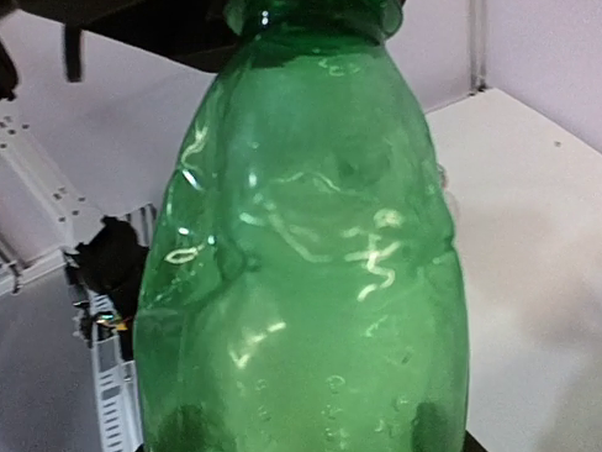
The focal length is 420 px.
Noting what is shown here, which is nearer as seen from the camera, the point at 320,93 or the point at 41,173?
the point at 320,93

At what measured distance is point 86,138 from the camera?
0.621 m

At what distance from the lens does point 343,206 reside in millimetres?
56

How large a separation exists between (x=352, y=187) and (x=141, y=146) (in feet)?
2.244

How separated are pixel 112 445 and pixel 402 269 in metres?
0.508

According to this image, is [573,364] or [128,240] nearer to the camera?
[573,364]

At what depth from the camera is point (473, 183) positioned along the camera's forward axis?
0.608m

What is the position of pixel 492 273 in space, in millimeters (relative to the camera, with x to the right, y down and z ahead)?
(240, 61, 489)

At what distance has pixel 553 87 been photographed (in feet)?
2.127

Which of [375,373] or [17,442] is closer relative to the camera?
[375,373]

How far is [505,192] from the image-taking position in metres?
0.580

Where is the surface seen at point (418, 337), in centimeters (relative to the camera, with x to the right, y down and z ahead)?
(1.6, 1.5, 5.3)

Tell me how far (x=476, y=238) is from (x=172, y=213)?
0.532 meters

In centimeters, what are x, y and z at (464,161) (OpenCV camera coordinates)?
(26.7, -10.4, 64.8)

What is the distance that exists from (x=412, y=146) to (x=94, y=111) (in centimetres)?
66.1

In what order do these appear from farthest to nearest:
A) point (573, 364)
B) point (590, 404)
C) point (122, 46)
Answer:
point (122, 46) → point (573, 364) → point (590, 404)

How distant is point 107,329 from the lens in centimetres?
54.9

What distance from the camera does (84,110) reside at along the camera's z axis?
59.1 centimetres

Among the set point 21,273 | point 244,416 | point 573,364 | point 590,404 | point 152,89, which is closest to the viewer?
point 244,416

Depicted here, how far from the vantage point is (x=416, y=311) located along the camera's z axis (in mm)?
54

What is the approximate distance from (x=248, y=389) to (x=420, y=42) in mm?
814

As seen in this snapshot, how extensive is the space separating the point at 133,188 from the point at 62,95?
0.702 ft

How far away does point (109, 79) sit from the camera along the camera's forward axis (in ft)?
1.901
